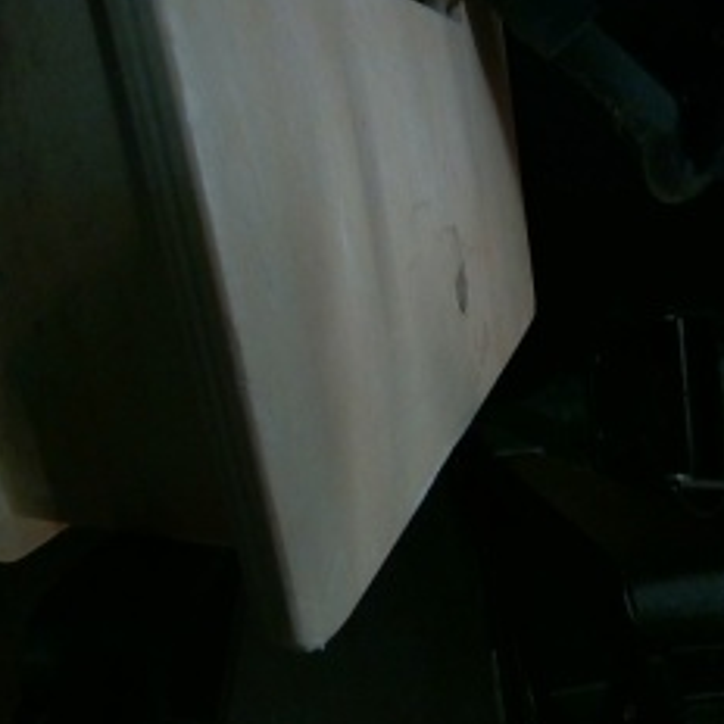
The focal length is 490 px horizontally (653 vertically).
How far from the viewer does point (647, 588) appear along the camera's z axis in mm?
72

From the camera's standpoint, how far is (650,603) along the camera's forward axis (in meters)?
0.072

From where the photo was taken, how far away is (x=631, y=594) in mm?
72

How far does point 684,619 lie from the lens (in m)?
0.072
